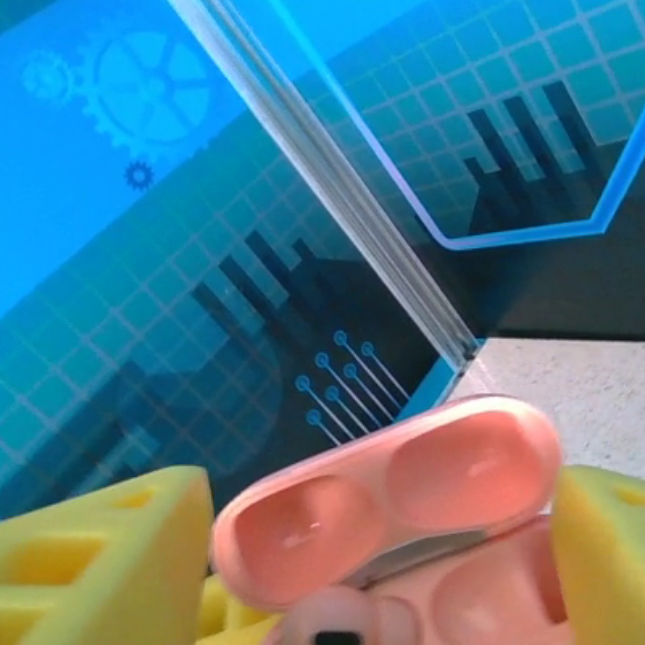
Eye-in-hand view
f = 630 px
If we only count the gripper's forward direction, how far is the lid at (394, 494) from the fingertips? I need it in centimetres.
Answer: 0.8 cm
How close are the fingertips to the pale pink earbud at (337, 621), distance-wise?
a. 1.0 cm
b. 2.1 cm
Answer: b. 2.1 cm
